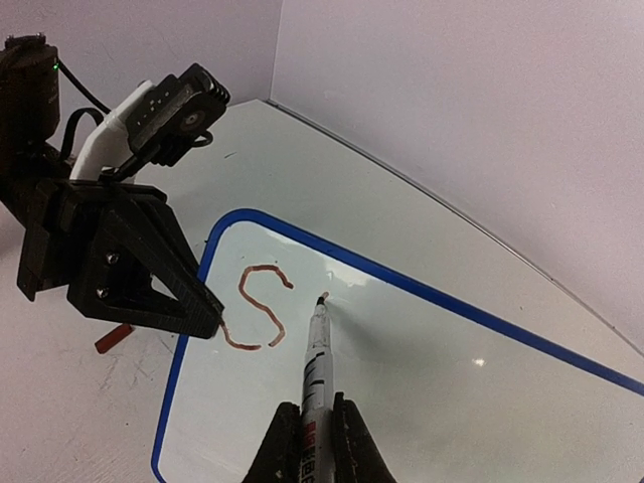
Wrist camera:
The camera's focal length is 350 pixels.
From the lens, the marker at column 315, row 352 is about 110 millimetres away.
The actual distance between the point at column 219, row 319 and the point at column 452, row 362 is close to 105 millimetres.
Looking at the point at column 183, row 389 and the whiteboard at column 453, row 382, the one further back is the point at column 183, row 389.
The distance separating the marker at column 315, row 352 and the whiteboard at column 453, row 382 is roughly 69 millimetres.
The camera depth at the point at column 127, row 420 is 240 millimetres.
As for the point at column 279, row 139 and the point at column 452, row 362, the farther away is the point at column 279, row 139.
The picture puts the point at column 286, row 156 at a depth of 567 millimetres.
